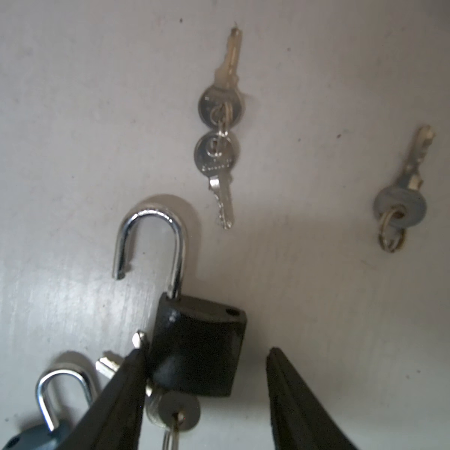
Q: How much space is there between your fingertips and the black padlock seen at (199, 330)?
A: Around 1.7 centimeters.
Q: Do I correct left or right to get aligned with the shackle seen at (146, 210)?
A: Left.
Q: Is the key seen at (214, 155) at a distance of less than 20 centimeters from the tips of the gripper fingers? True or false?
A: True.
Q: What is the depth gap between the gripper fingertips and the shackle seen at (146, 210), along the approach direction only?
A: Around 2.3 centimeters.
